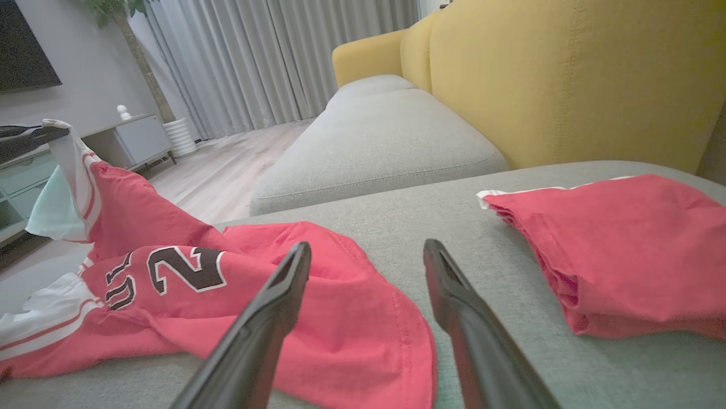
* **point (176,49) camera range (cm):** 313.1
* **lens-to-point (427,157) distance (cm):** 55.8
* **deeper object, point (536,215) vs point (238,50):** point (238,50)
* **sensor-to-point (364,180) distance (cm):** 55.7
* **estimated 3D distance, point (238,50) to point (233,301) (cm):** 382.8
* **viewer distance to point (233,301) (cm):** 21.2
